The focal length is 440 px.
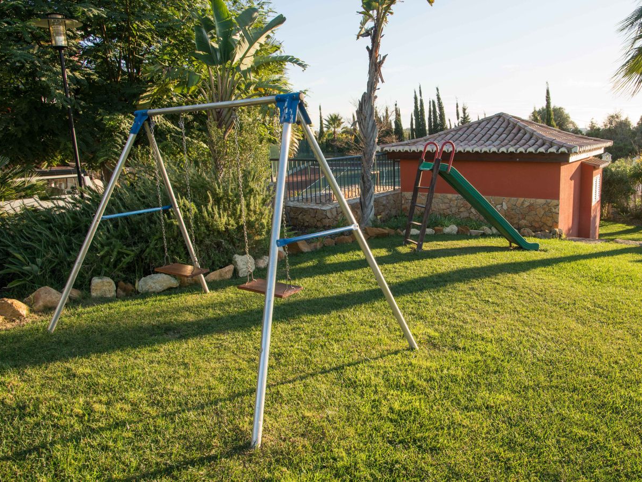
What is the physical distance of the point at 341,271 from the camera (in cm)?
653

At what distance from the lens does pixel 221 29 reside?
9.65 meters

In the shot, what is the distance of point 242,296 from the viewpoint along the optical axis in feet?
18.4

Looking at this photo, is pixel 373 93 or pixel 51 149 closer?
pixel 373 93

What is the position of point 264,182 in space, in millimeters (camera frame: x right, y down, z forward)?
(-1029, -1059, 7978)

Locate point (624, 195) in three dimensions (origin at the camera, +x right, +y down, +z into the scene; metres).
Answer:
(13.11, -1.98, 19.13)

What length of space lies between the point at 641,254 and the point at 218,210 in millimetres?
7549

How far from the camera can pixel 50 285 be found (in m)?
5.89

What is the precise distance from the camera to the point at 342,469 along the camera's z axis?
260cm

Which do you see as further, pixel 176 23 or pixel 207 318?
pixel 176 23

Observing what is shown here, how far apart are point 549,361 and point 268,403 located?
2397mm

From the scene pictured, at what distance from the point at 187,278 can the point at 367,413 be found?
3741mm

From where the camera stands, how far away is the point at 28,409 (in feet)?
10.5

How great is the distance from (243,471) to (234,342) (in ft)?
5.87

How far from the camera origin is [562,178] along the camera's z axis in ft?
34.0

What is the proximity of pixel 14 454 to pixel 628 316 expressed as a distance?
222 inches

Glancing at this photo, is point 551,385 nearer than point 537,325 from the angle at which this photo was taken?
Yes

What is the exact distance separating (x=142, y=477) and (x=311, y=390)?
130 centimetres

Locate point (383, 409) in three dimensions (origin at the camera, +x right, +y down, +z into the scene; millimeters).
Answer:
(441, 1191, 3132)

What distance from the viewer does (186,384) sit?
3544mm

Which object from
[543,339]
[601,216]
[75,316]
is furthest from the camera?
[601,216]

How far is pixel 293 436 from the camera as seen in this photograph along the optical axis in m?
2.90

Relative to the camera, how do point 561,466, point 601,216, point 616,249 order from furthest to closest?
point 601,216 → point 616,249 → point 561,466
